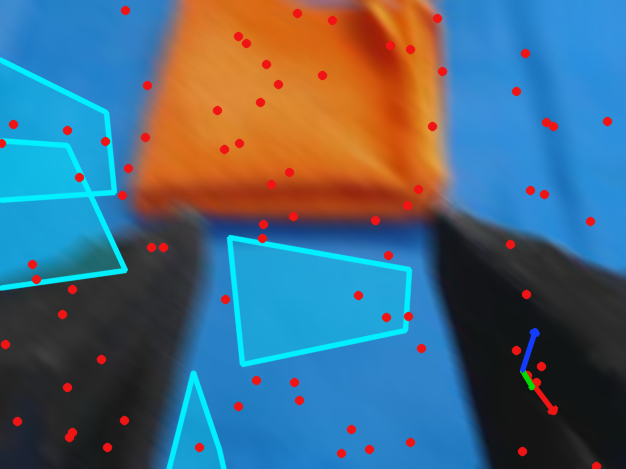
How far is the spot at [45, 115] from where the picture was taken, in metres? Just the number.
0.496
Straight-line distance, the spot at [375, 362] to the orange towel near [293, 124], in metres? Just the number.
0.124
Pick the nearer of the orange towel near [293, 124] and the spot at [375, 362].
spot at [375, 362]
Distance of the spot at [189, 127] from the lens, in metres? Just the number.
0.458
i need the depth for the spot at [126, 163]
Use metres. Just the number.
0.471
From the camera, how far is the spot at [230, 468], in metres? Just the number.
0.364
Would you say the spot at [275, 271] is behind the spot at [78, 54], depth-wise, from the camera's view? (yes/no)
No.
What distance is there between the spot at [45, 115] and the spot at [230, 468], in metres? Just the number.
0.223
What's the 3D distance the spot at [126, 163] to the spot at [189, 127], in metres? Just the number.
0.038
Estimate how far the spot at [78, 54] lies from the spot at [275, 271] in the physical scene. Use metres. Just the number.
0.189
